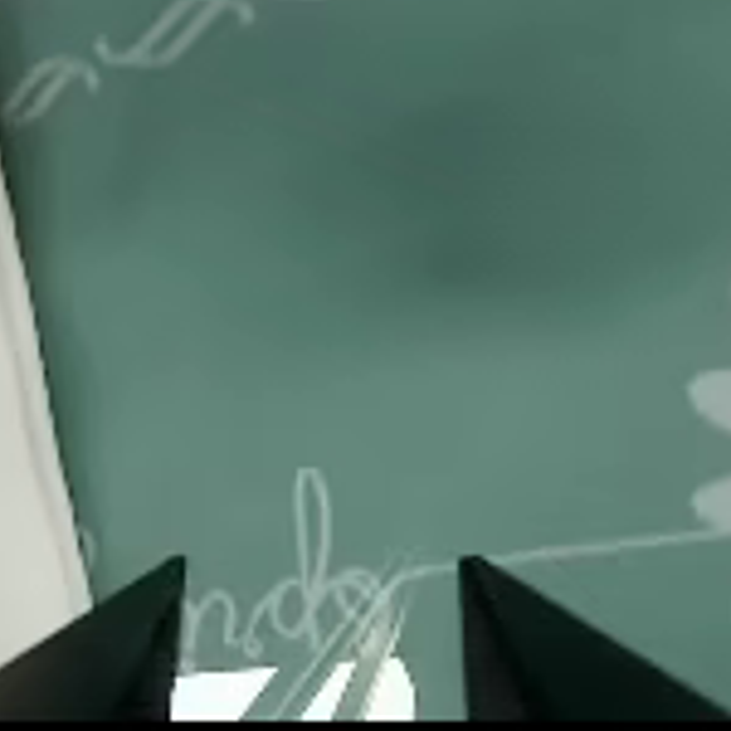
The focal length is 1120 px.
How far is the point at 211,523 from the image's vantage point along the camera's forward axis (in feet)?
0.83

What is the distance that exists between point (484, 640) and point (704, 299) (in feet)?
0.23

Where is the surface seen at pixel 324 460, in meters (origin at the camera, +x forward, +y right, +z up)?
(0.237, -0.009, -0.020)

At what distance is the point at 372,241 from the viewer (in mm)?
212

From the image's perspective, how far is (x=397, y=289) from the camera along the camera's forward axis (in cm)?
21.4

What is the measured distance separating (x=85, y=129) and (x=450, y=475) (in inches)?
4.02

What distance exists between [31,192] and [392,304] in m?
0.08

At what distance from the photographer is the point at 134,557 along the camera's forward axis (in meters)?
0.27

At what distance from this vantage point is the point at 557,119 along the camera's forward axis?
0.626 ft

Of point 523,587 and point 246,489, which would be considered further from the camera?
point 246,489

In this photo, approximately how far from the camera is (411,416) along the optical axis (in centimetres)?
22.4

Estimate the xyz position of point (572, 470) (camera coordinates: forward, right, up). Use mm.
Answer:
(216, 40, -20)

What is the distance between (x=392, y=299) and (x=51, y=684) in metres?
0.10

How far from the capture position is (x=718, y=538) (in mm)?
211

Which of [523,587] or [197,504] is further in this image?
[197,504]

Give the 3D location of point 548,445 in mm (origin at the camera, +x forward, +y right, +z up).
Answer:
(216, 35, -15)

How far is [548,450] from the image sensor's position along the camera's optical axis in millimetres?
216

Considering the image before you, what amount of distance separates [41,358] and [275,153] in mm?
80

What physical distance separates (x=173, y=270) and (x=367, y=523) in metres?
0.07

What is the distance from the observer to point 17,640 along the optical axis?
29.6 cm
